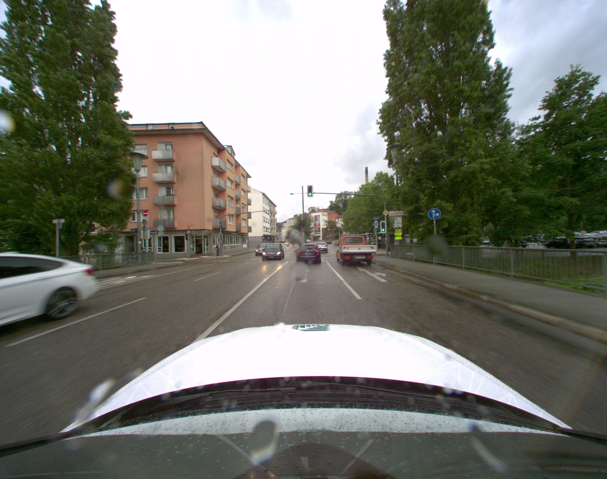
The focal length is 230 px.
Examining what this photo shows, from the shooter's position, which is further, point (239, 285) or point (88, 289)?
point (239, 285)

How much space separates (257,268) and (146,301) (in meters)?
7.46

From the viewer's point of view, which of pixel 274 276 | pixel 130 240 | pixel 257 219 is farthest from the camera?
pixel 257 219

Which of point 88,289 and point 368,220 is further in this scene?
point 368,220

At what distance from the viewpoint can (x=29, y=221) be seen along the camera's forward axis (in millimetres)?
17801

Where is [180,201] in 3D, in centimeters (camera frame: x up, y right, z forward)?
(471, -1650, 2938)

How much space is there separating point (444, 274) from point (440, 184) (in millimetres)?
11336

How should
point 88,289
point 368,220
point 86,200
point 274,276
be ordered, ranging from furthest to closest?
1. point 368,220
2. point 86,200
3. point 274,276
4. point 88,289

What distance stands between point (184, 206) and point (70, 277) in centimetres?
2688

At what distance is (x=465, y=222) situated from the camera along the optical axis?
51.1 feet

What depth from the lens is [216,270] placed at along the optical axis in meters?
13.2

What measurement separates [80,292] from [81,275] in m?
0.39

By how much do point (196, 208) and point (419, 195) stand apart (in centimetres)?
2588

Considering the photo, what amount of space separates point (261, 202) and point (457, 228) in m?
57.6

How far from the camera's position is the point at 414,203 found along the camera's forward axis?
1812cm

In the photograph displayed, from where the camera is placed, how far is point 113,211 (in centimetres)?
1890

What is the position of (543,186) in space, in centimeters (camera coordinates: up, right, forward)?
(406, 1877, 1809)

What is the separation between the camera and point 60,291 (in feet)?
16.1

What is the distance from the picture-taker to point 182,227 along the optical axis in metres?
29.3

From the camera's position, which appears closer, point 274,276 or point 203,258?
point 274,276

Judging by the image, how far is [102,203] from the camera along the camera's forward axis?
60.5ft

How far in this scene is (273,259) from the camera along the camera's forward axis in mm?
21100

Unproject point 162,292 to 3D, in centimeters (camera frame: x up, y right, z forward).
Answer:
(-174, -465, 728)
